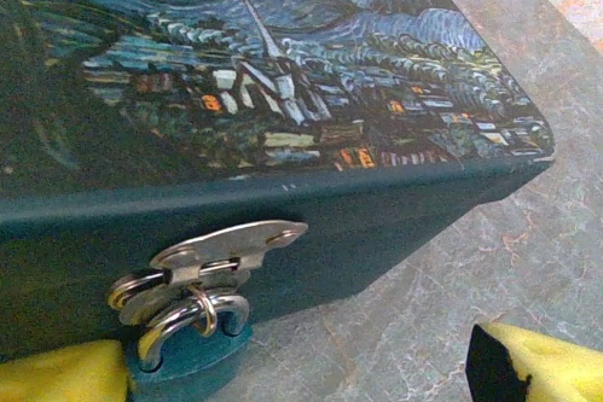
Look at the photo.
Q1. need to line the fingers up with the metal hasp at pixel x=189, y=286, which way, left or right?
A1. The lateral correction needed for the metal hasp at pixel x=189, y=286 is to the left.

